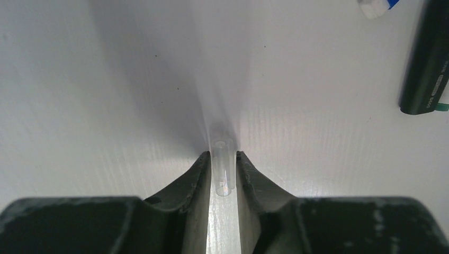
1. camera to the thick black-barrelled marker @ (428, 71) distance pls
Roughly 143 millimetres from the viewpoint.
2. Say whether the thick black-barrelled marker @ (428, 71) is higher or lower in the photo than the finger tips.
In the photo, the thick black-barrelled marker @ (428, 71) appears higher than the finger tips.
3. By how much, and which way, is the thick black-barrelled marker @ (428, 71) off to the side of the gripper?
130 millimetres right or so.
